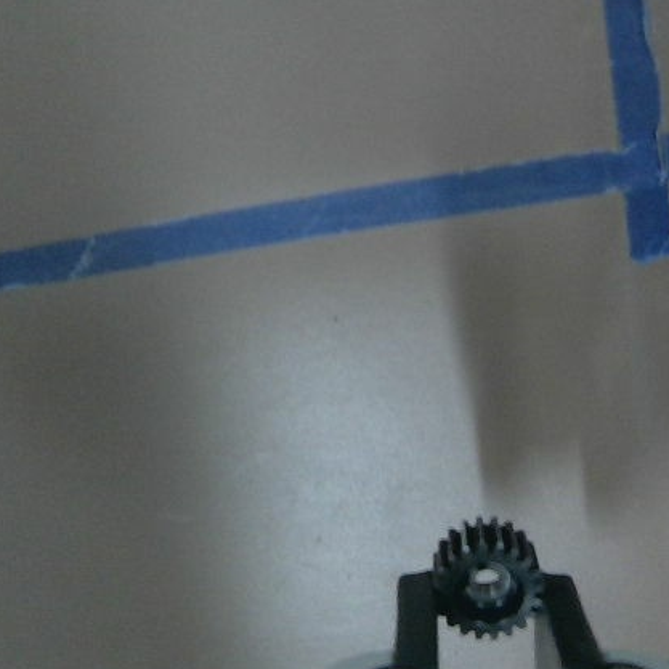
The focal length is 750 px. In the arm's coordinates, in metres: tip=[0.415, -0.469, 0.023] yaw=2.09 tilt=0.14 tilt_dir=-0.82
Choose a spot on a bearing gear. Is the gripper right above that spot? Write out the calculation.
Bearing gear: at (488, 581)
Where the gripper would land: (484, 621)
Offset right in the image ~ 0.001 m
Offset up in the image ~ 0.012 m
Image right, in the arm's axes = (cos(yaw), sin(yaw)) = (cos(2.09), sin(2.09)) = (-0.496, 0.868)
Image up, in the arm's axes = (-sin(yaw), cos(yaw)) = (-0.868, -0.496)
Move = offset right * image right + offset up * image up = 0.001 * (-0.496, 0.868) + 0.012 * (-0.868, -0.496) = (-0.011, -0.005) m
Target = tip + move = (0.415, -0.469) + (-0.011, -0.005) = (0.404, -0.474) m
Distance to move = sqrt((-0.011)**2 + (-0.005)**2) = 0.012 m
Lined up (within 0.02 m)? 0.012 < 0.02, so yes
